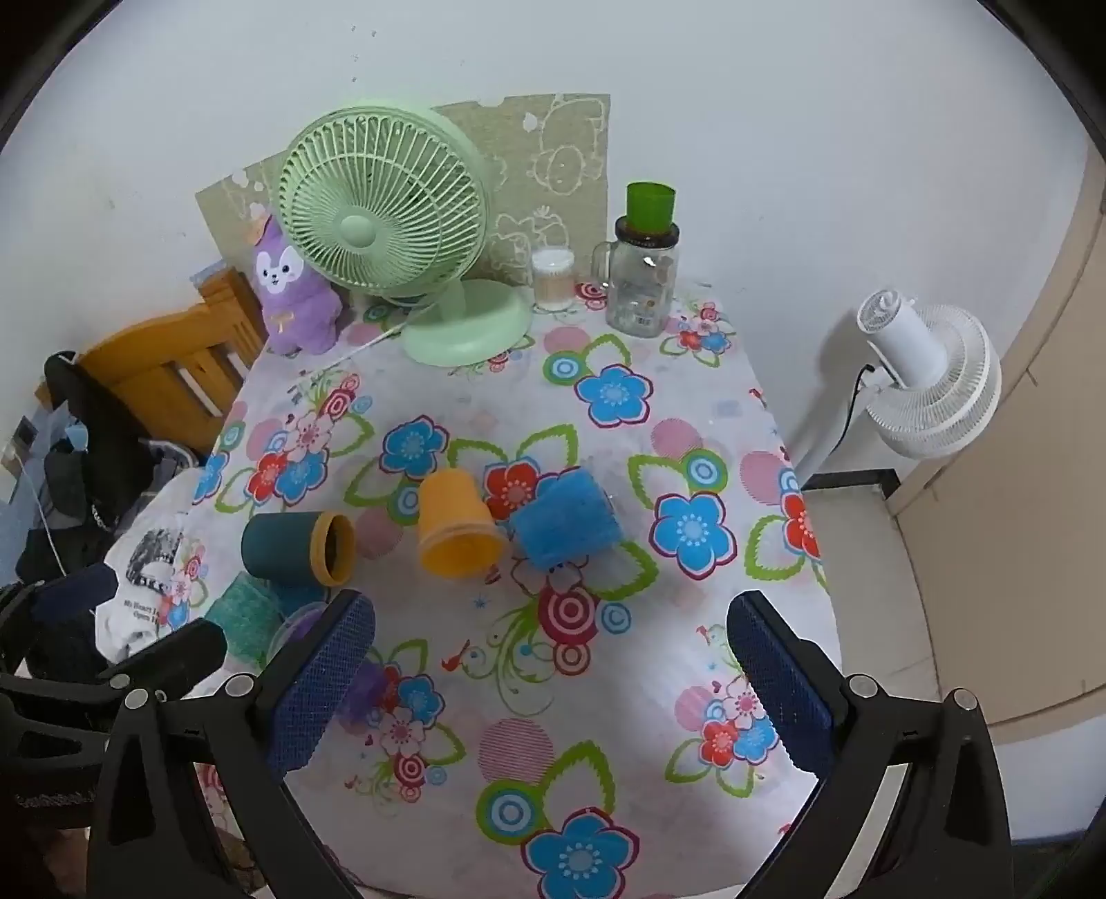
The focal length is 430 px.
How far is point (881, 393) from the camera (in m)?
0.55
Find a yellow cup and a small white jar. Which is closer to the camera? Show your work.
Yellow cup: at (451, 507), depth ~ 31.9 cm
Small white jar: at (551, 263), depth ~ 49.6 cm
Compare the depths: 31.9 < 49.6
Closer: yellow cup
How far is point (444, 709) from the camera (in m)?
0.29
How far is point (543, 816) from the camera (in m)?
0.24
